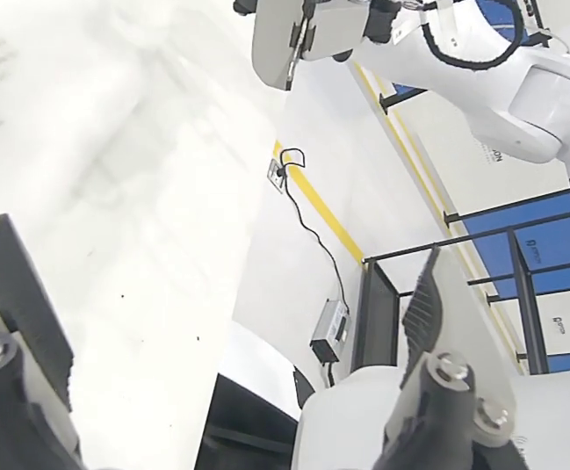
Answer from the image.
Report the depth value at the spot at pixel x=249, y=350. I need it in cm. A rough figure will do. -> 87 centimetres.
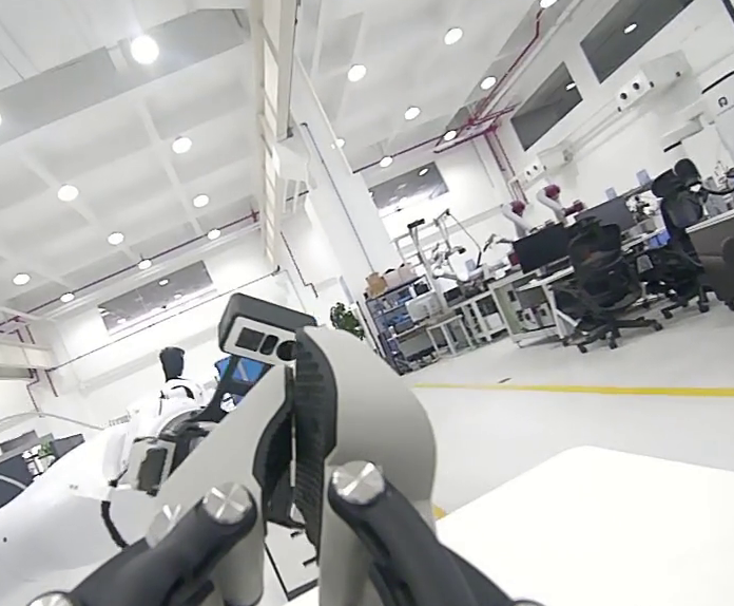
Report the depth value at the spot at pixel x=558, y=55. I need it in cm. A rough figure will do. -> 668 centimetres.
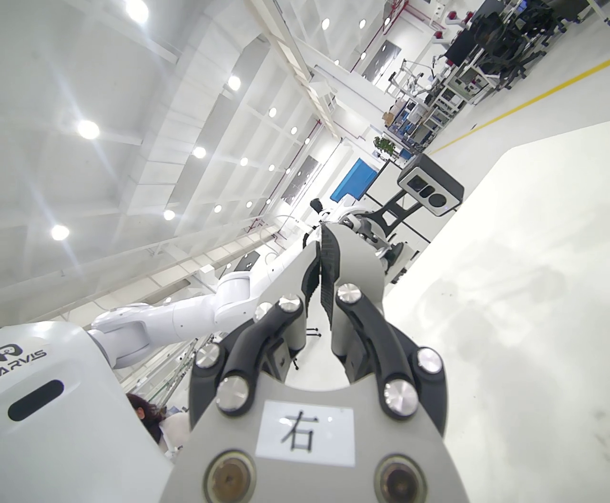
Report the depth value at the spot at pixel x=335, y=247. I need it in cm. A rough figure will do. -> 11 centimetres.
